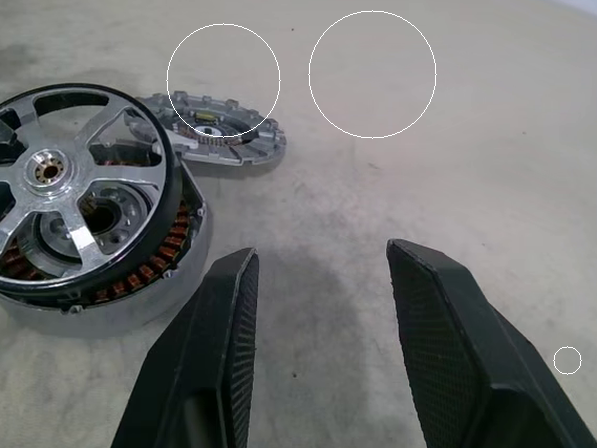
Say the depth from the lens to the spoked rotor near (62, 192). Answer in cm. 13.8 cm
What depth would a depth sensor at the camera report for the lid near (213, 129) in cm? 23.8 cm
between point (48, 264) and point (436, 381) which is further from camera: point (48, 264)
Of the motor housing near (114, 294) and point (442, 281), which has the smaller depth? point (442, 281)
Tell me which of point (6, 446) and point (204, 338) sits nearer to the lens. point (204, 338)
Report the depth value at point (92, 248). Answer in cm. 13.4 cm
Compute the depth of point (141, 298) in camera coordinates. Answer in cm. 15.5 cm
